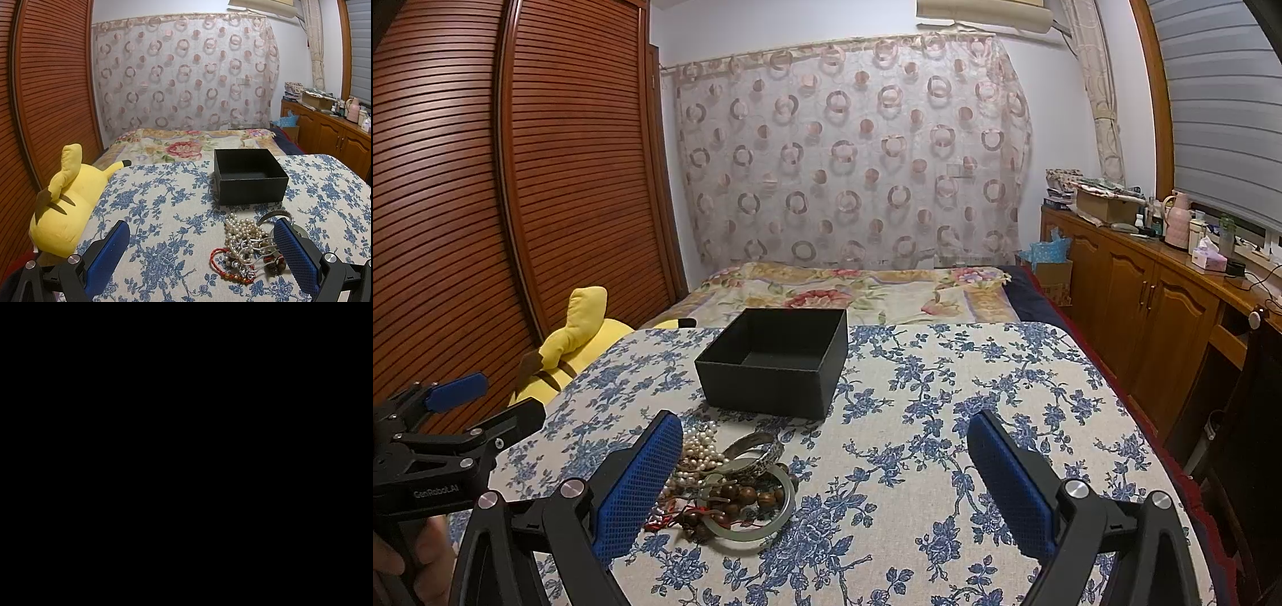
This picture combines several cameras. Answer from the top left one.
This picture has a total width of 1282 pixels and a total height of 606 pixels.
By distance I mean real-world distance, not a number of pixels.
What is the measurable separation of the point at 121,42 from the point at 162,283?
7.648 feet

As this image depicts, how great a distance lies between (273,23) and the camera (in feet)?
5.586

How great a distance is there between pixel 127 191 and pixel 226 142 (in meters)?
1.051

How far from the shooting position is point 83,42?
0.936 meters

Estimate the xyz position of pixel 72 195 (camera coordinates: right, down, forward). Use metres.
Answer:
(-0.389, 0.137, 0.514)

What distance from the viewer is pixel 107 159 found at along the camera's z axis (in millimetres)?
1075

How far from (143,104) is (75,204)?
1.793 meters

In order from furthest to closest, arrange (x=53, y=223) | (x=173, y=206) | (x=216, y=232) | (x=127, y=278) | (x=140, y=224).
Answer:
(x=53, y=223) → (x=173, y=206) → (x=140, y=224) → (x=216, y=232) → (x=127, y=278)

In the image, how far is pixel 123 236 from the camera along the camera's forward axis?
0.100 m

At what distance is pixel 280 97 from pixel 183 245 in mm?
2435

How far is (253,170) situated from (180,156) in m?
0.773

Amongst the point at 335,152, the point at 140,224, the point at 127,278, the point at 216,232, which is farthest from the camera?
the point at 335,152

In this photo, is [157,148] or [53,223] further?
[157,148]

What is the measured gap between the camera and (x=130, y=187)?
1.262 ft

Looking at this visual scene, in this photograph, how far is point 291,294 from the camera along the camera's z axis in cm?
13.6

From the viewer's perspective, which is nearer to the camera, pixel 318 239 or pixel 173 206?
pixel 318 239

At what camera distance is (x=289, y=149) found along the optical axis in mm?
1159

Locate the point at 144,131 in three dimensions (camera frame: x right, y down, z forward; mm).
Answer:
(-347, -166, 1491)

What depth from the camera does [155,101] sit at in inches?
83.21

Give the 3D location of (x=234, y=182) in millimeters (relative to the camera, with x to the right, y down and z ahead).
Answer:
(81, 51, 285)

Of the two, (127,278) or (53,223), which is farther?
(53,223)

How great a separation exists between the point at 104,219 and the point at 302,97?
2.148m

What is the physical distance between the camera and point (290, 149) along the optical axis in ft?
3.818
